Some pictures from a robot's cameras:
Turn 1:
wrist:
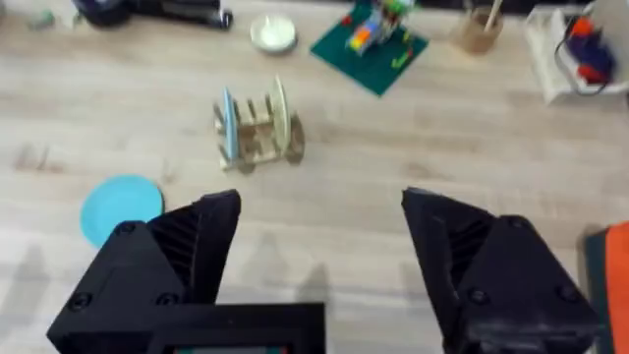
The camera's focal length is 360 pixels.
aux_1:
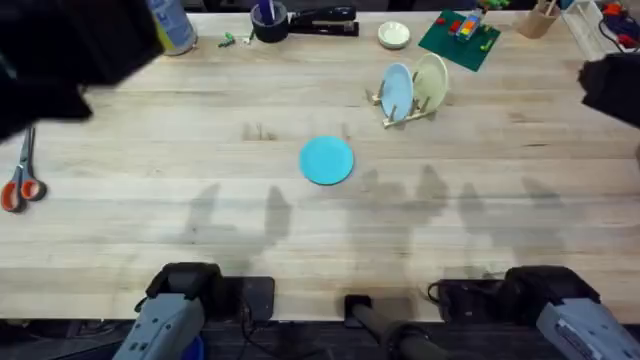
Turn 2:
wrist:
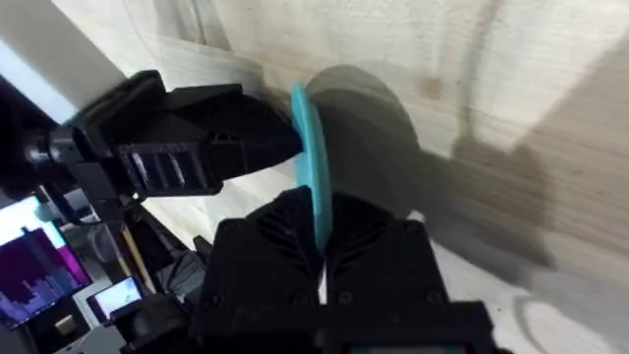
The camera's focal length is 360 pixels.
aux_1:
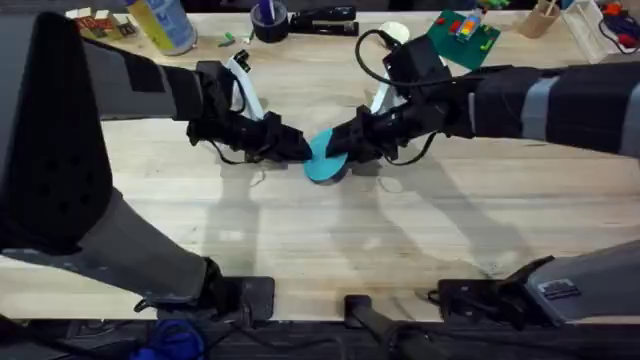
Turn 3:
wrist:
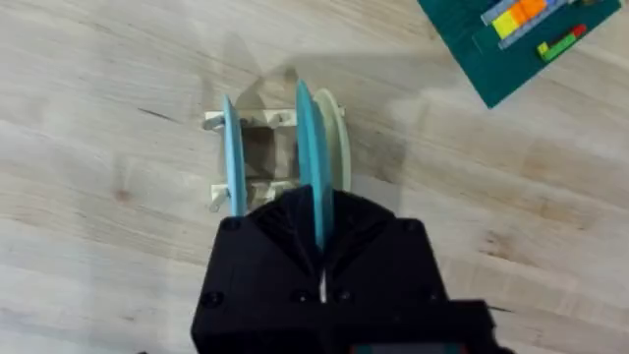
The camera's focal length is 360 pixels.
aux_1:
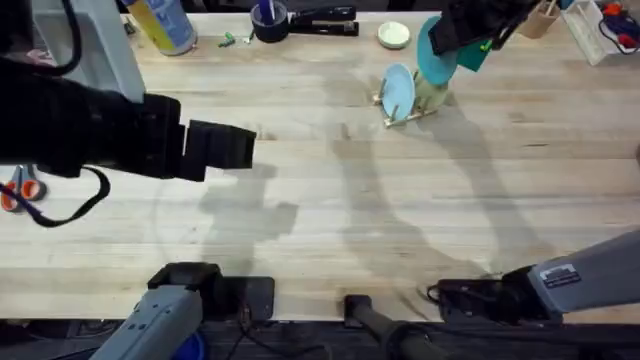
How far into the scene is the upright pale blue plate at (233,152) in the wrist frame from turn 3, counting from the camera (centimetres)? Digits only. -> 24.5
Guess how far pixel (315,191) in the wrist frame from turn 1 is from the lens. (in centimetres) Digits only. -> 54.6
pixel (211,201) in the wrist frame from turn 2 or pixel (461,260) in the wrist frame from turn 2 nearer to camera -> pixel (461,260) in the wrist frame from turn 2
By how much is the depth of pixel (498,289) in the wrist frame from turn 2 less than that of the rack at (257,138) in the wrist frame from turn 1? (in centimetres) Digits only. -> 39.1
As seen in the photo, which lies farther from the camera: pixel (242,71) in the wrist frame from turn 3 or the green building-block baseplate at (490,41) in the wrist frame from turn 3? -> pixel (242,71) in the wrist frame from turn 3
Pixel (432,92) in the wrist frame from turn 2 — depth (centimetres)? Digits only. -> 16.6
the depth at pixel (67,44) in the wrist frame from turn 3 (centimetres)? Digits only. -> 31.5
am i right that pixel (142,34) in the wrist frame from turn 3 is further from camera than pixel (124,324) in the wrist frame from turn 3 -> Nope.
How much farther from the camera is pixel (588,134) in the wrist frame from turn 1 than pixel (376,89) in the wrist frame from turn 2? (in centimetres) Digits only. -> 40.7
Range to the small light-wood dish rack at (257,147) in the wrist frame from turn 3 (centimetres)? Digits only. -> 34.6
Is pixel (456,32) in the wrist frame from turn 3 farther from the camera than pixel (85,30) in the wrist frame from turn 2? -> Nope.
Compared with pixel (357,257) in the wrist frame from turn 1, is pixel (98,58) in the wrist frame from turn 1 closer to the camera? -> Nope.
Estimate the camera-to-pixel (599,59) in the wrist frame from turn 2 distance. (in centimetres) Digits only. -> 11.9
